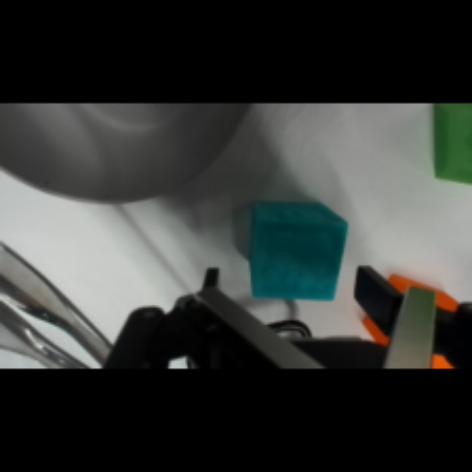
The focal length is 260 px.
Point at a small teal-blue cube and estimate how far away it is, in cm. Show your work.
Pixel: (298, 251)
Edges: (251, 248), (341, 253)
Size in pixels = sqrt((341 - 251)^2 + (253 - 248)^2) = 90 px
Physical size ≈ 5.7 cm
Distance = focal length * physical size / size in pixels = 260 * 5.7 / 90 = 16.5 cm
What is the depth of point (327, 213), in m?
0.175
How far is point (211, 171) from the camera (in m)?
0.196
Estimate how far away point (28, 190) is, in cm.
20.0
